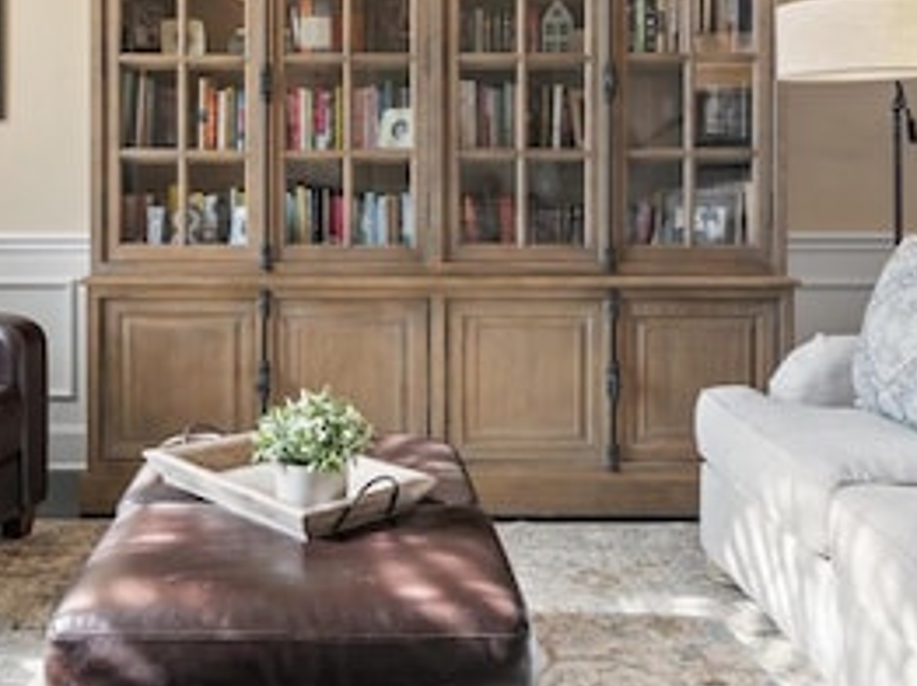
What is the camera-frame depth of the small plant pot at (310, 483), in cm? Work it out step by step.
Edge pixels: (274, 484), (346, 490)
True size across the line of sight ≈ 12.7 cm
Size in pixels = √((346 - 274)² + (490 - 484)²) = 72 px
Focal length ≈ 1210 px
Depth = focal length · true size / size in pixels = 1210 · 12.7 / 72 = 213.4 cm
